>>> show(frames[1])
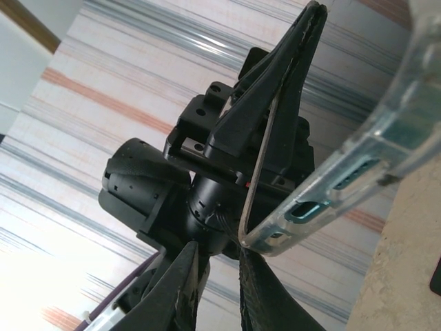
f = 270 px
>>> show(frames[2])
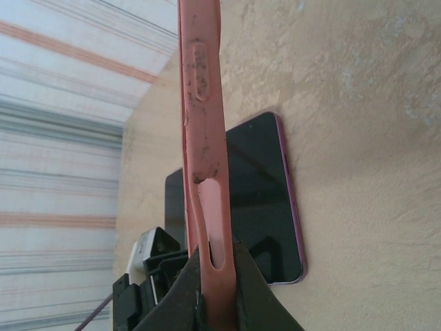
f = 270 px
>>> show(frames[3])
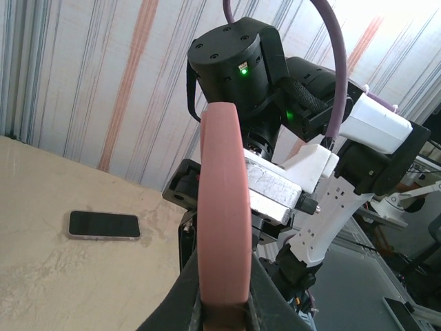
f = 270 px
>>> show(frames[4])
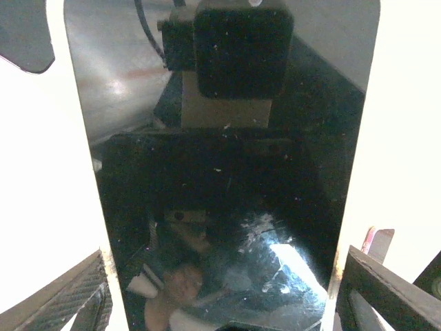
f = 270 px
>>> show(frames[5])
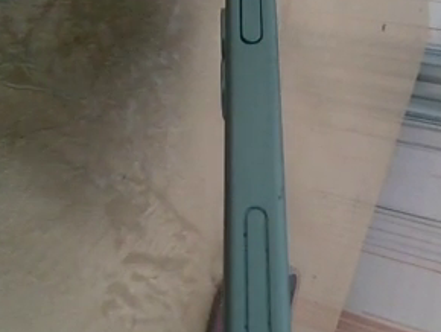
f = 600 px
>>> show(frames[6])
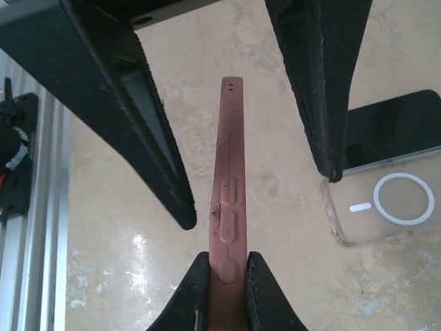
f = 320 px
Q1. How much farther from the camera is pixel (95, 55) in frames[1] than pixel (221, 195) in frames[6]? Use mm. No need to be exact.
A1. 639 mm.

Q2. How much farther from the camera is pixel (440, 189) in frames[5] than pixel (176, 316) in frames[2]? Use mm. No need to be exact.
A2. 501 mm.

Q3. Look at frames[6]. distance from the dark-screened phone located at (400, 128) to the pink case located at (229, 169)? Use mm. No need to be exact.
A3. ~306 mm.

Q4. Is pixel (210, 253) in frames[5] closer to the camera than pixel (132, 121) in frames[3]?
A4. Yes.

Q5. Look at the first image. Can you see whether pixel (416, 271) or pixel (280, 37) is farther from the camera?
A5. Pixel (280, 37).

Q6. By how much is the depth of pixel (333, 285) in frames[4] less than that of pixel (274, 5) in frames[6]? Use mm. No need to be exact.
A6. 25 mm.

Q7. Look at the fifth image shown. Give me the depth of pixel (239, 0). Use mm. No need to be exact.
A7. ~93 mm.

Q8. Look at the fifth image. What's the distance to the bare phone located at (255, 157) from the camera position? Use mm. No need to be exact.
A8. ~82 mm.

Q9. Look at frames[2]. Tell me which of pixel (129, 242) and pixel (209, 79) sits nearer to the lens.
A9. Pixel (209, 79).

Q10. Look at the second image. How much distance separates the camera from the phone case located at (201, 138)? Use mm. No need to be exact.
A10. ~71 mm.

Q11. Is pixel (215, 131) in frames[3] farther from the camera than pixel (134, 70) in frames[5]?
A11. No.

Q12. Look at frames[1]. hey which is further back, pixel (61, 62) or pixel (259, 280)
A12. Pixel (61, 62).

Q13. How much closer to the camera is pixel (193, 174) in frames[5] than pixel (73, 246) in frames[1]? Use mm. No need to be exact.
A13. 463 mm.

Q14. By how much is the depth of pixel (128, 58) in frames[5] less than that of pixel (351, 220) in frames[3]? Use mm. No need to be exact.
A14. 1032 mm.

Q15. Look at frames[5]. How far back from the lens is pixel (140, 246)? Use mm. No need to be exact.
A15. ~181 mm.

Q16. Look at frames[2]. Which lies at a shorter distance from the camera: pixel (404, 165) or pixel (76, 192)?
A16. Pixel (404, 165).

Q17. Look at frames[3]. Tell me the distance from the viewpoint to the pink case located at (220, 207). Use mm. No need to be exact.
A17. ~62 mm.

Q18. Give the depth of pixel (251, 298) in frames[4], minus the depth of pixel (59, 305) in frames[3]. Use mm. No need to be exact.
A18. -334 mm.

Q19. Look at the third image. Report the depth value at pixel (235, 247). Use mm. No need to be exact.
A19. ~60 mm.

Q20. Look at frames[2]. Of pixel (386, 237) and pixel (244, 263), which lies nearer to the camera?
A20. Pixel (244, 263).

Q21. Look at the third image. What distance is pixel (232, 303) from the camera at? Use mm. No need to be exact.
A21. ~63 mm.

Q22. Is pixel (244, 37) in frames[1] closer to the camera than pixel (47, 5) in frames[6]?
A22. No.

